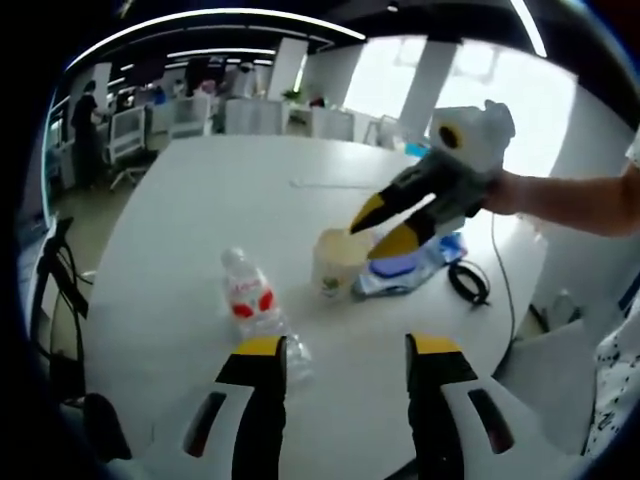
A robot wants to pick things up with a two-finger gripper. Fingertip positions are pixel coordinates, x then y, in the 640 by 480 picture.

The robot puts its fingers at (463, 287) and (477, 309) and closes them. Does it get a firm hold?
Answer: No

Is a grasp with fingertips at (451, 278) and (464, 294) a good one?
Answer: No

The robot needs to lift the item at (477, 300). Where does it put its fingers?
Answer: [[472, 287], [483, 312]]

